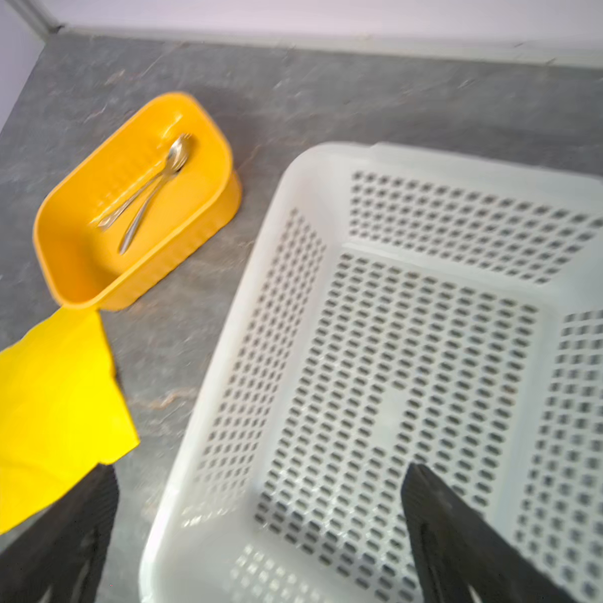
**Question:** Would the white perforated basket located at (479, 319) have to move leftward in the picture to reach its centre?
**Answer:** yes

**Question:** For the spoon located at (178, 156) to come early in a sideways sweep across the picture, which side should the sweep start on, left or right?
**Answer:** left

